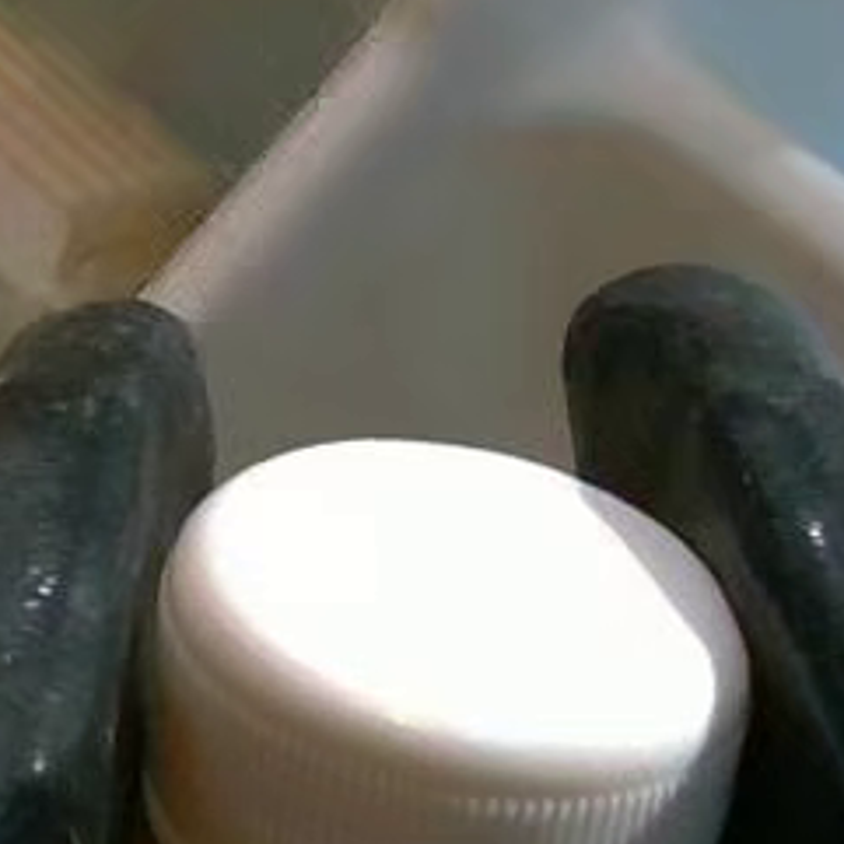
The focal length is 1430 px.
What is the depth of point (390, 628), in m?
0.064
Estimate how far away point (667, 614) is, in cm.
6.7
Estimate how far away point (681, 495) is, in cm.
7.6
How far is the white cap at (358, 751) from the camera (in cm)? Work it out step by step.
Actual span ≈ 2.6 cm
Endpoints: (155, 711), (718, 823)
Apparent span = √((718 - 155)² + (823 - 711)²) = 574 px
Distance = focal length · actual span / apparent span = 1430 · 2.6 / 574 = 6.5 cm
